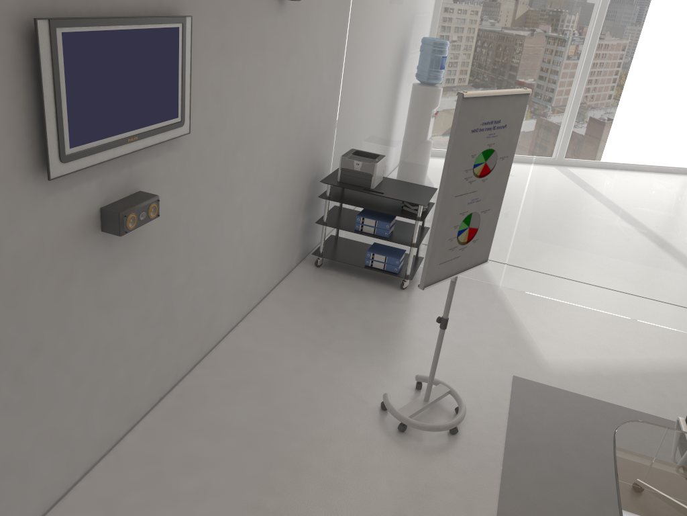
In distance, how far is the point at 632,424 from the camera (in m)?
2.91

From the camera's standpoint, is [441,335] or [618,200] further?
[618,200]

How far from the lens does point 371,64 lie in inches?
214

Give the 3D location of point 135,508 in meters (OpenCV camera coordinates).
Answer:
(-1.04, 1.25, 2.98)

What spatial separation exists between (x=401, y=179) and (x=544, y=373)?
2256mm

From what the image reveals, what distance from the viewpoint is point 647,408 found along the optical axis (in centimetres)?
430

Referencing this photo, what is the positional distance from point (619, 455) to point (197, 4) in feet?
9.83

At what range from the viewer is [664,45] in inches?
184

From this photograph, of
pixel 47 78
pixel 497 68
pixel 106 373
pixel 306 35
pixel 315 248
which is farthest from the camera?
pixel 315 248

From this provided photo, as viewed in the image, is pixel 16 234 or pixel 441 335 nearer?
pixel 16 234

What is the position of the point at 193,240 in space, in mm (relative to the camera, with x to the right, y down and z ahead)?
(-916, -104, 3633)

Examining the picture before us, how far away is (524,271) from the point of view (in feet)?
18.7

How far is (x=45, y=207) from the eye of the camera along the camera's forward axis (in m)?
2.40

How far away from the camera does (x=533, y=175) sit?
535cm

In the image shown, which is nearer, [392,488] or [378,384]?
[392,488]

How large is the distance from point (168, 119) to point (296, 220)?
8.01 feet

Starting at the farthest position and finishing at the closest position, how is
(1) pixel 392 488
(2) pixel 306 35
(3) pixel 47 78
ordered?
(2) pixel 306 35 → (1) pixel 392 488 → (3) pixel 47 78

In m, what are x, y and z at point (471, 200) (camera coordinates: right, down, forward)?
(0.70, -0.31, 3.27)

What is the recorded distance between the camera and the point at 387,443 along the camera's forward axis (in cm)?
363

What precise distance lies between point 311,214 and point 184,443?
2822 millimetres

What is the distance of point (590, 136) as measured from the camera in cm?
508

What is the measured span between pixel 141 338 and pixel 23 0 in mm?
1856

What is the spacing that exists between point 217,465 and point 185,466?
17 centimetres
